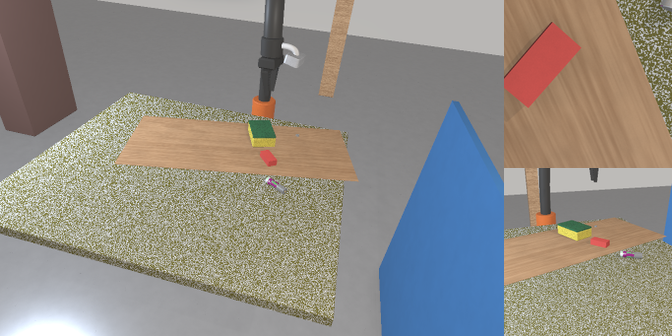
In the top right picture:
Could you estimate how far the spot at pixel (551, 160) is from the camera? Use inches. ~12.2 inches
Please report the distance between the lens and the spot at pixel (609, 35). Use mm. ~300 millimeters
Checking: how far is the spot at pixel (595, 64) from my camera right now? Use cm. ~30.3 centimeters
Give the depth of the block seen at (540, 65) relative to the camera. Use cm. ~27.8 centimeters
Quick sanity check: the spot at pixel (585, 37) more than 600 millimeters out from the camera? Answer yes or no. no
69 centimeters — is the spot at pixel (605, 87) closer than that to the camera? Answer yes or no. yes
